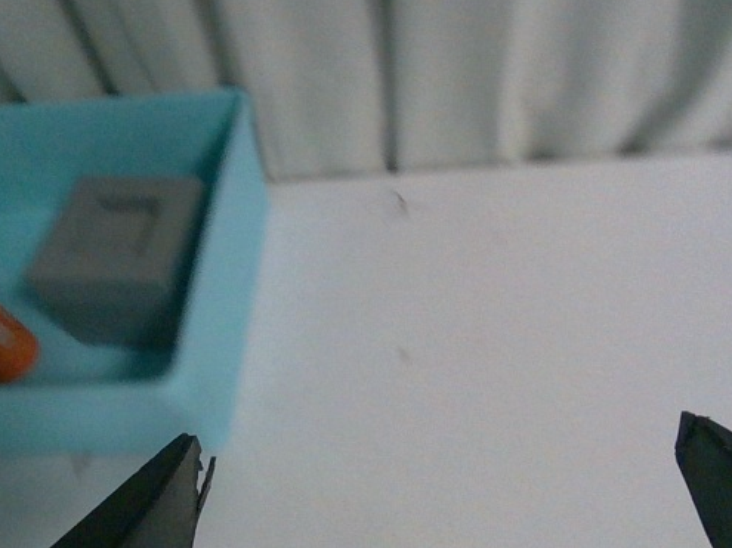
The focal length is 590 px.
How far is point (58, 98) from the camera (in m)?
0.430
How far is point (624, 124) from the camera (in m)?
0.472
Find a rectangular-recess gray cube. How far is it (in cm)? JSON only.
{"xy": [108, 274], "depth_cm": 35.1}
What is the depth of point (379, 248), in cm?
45.4
